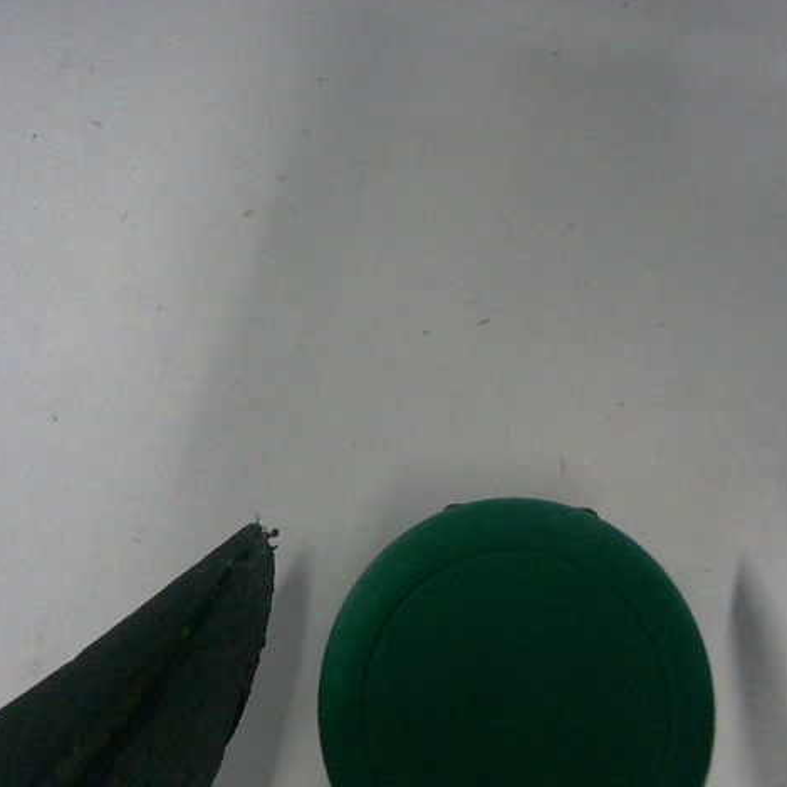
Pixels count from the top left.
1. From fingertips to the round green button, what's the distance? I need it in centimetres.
2.5 cm
